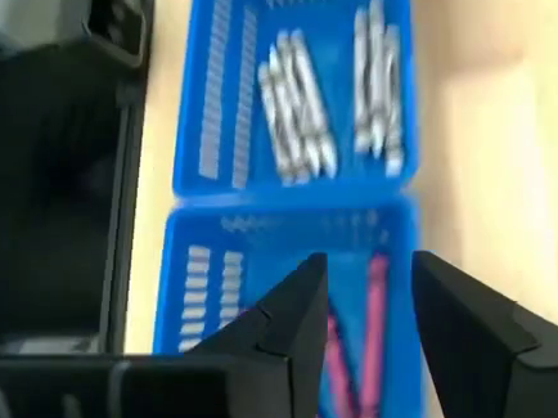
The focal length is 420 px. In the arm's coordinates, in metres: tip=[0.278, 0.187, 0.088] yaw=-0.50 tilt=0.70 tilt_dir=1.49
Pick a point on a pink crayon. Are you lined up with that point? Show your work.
Pink crayon: at (379, 264)
Going straight down, the gripper lands at: (425, 285)
Gap right in the image ≈ -0.020 m
Gap up in the image ≈ 0.010 m
Image right, in the arm's axes = (cos(yaw), sin(yaw)) = (cos(-0.50), sin(-0.50)) = (0.878, -0.479)
Image up, in the arm's axes = (-sin(yaw), cos(yaw)) = (0.479, 0.878)
Move = gap right × image right + gap up × image up = -0.020 × (0.878, -0.479) + 0.010 × (0.479, 0.878) = (-0.013, 0.018) m
Target = tip + move = (0.278, 0.187) + (-0.013, 0.018) = (0.265, 0.205) m
Distance to move = √((-0.013)² + 0.018²) = 0.022 m
Lined up (within 0.02 m)? 0.022 ≥ 0.02, so no
